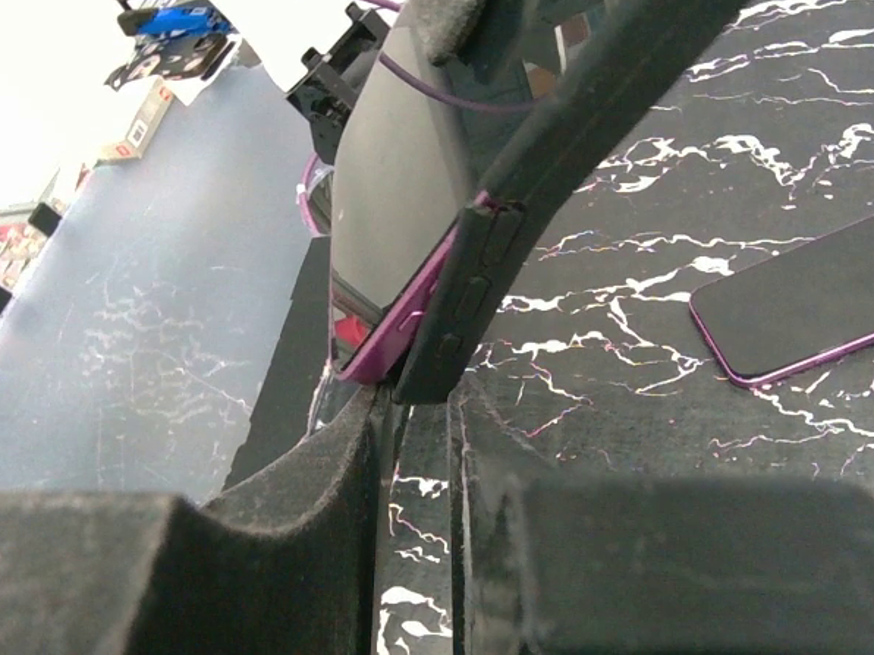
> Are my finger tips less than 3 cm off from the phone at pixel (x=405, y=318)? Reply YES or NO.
NO
